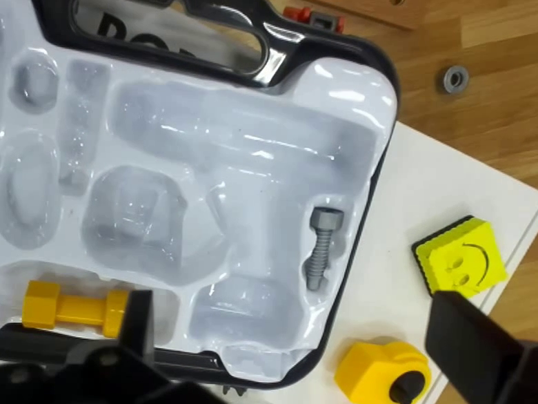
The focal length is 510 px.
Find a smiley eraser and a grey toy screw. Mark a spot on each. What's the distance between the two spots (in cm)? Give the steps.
Smiley eraser: pixel (457, 253), depth: about 36.4 cm
Grey toy screw: pixel (325, 222), depth: about 31.2 cm
Gap in the image plane: about 11.0 cm
Depth gap = 36.4 - 31.2 = 5.2 cm
Distance = sqrt(gap in the image plane^2 + depth gap^2) = sqrt(11.0^2 + 5.2^2) = 12.2 cm
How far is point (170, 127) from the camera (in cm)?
32.0
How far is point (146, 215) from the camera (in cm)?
33.5
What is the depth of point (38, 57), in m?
0.27
